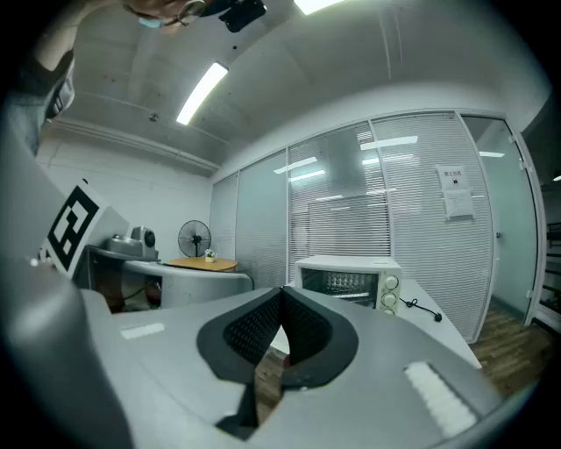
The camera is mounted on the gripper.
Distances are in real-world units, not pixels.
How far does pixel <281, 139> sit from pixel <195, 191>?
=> 7.2 ft
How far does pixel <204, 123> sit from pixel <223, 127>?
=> 1.3 ft
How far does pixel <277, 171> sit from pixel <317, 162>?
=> 1.9 ft
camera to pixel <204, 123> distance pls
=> 7.0 ft
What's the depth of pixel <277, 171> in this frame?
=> 5.7 ft
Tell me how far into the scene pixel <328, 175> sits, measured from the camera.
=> 4.3 ft
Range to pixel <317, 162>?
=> 4.6 ft
